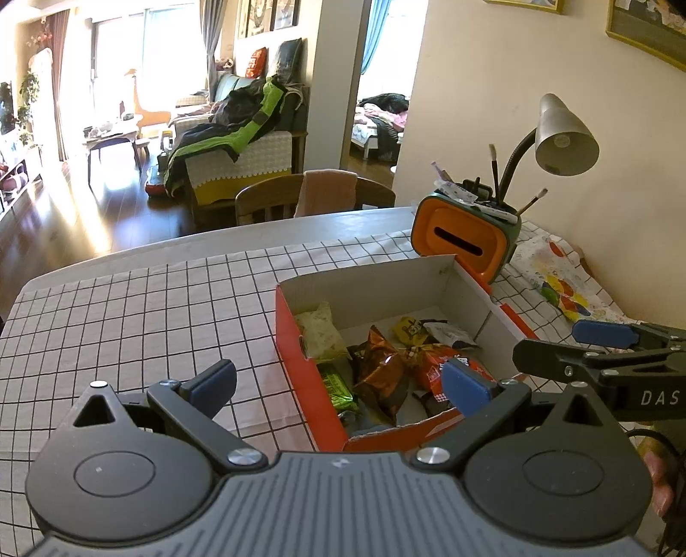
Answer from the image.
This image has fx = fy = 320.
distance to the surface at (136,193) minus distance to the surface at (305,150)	35.7 centimeters
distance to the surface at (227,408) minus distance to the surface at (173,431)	27.6 centimeters
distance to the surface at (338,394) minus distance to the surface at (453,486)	29.2 centimeters
